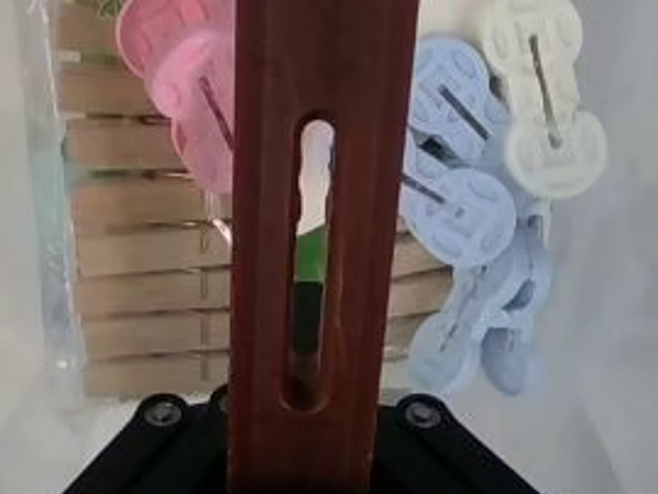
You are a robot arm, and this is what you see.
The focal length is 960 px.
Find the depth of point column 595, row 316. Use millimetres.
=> 320
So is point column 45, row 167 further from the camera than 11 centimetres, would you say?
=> Yes.
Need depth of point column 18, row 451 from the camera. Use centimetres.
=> 31.0
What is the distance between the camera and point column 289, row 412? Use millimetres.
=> 127
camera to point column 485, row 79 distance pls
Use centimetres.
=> 25.9
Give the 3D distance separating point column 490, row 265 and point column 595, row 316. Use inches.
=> 2.1
